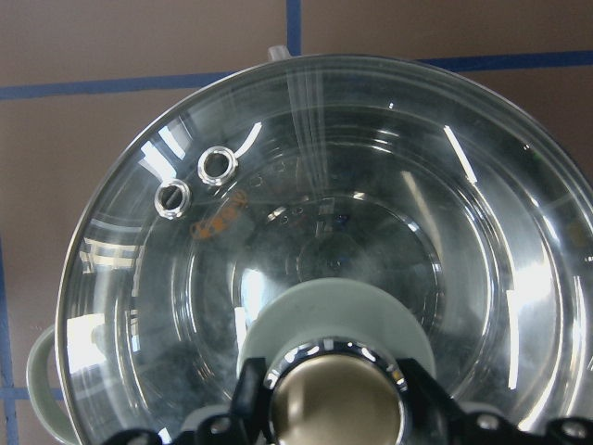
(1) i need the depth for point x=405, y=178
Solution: 240 mm
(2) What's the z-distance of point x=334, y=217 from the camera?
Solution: 258 mm
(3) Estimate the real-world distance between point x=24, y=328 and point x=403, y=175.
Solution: 314 mm
